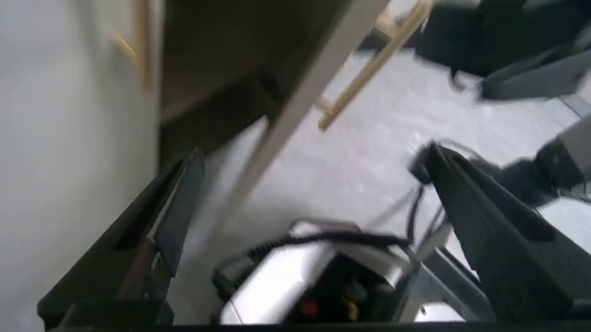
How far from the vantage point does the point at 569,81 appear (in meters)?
0.197

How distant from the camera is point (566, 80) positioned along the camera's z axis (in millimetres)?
197

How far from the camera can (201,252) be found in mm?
731

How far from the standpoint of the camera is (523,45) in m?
0.249

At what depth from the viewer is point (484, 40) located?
269 millimetres

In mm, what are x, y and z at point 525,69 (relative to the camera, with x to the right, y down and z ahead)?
(150, -66, 195)

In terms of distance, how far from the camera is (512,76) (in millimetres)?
192

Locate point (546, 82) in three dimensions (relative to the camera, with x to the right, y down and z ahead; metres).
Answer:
(0.163, -0.057, 0.193)

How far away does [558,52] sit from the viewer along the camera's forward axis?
204mm

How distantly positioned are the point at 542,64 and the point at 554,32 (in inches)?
2.29

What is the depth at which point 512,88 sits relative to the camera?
19.0 cm

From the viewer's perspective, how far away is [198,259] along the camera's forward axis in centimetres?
72.5

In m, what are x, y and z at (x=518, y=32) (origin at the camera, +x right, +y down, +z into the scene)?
(0.187, -0.115, 0.249)

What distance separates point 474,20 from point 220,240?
2.236 ft
